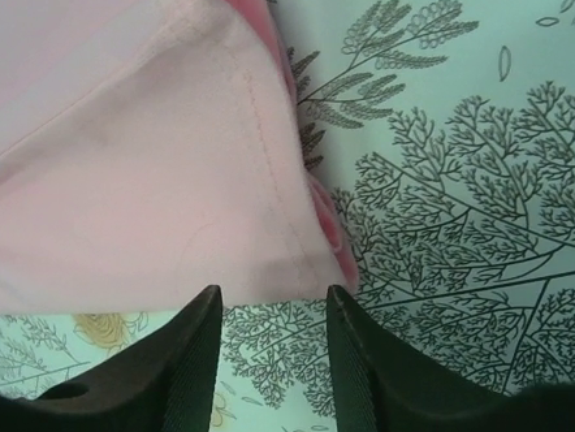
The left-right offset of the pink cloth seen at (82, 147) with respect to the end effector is 7.4 centimeters to the left.
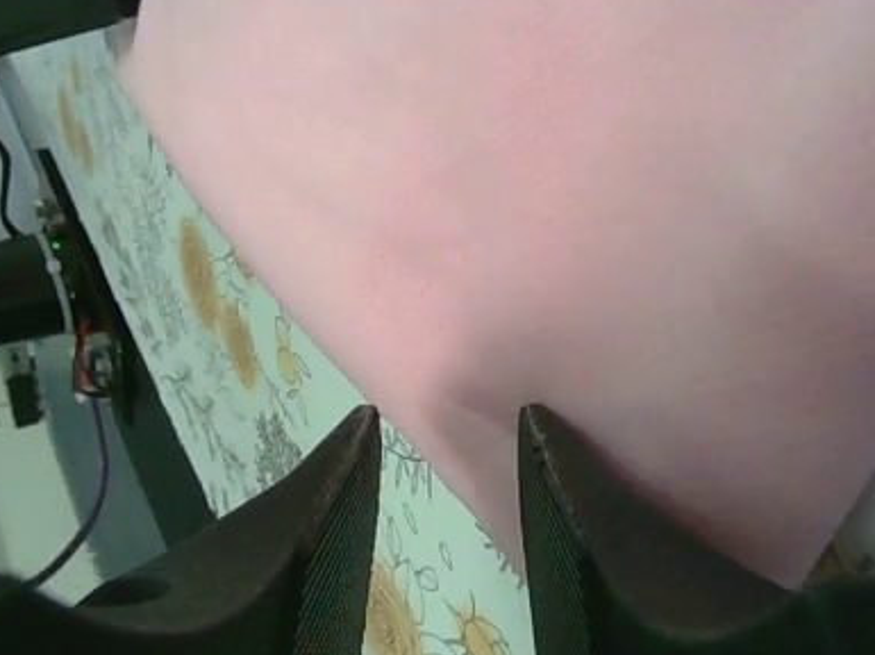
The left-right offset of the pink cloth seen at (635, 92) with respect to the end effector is 2.4 centimeters to the right.
